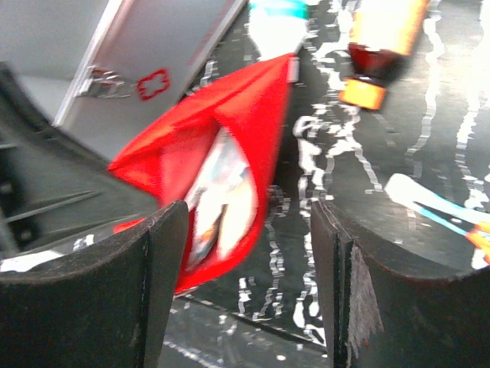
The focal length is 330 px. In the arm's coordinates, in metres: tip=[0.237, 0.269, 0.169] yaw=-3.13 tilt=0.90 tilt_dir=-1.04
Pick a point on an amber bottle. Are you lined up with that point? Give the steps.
Amber bottle: at (389, 14)
Spot straight below the gripper: (348, 169)
Offset right in the image ≈ 0.036 m
Offset up in the image ≈ 0.108 m
Image right, in the arm's axes = (cos(yaw), sin(yaw)) = (cos(-3.13), sin(-3.13)) = (-1.000, -0.012)
Image up, in the arm's axes = (-sin(yaw), cos(yaw)) = (0.012, -1.000)
Move = offset right × image right + offset up × image up = 0.036 × (-1.000, -0.012) + 0.108 × (0.012, -1.000) = (-0.035, -0.108) m
New position = tip + move = (0.237, 0.269) + (-0.035, -0.108) = (0.202, 0.161) m
Length of the move = √((-0.035)² + (-0.108)²) = 0.114 m
Lined up (within 0.02 m)? 0.114 ≥ 0.02, so no
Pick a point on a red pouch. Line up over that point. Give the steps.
Red pouch: at (246, 102)
Spot straight below the gripper: (348, 169)
Offset right in the image ≈ -0.030 m
Offset up in the image ≈ 0.050 m
Image right, in the arm's axes = (cos(yaw), sin(yaw)) = (cos(-3.13), sin(-3.13)) = (-1.000, -0.012)
Image up, in the arm's axes = (-sin(yaw), cos(yaw)) = (0.012, -1.000)
Move = offset right × image right + offset up × image up = -0.030 × (-1.000, -0.012) + 0.050 × (0.012, -1.000) = (0.031, -0.050) m
New position = tip + move = (0.237, 0.269) + (0.031, -0.050) = (0.268, 0.219) m
Length of the move = √(0.031² + (-0.050)²) = 0.059 m
Lined up before moving (within 0.02 m)? 0.059 ≥ 0.02, so no
